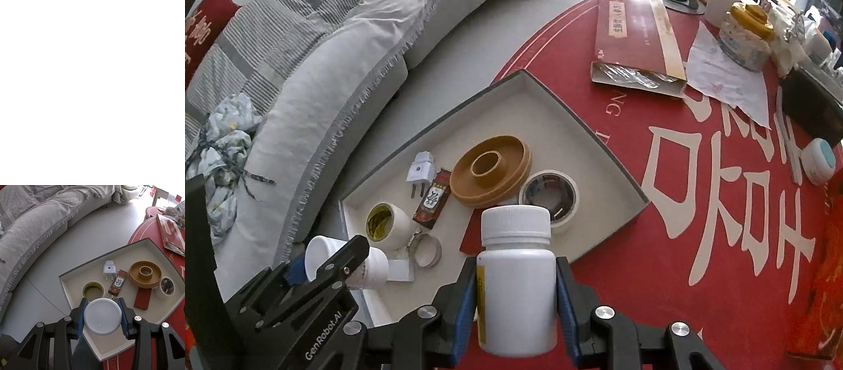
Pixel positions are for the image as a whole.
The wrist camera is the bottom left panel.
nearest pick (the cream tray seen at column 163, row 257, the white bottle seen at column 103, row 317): The white bottle
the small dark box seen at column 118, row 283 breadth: 23mm
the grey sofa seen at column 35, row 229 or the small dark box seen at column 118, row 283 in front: The small dark box
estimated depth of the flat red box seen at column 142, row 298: 200mm
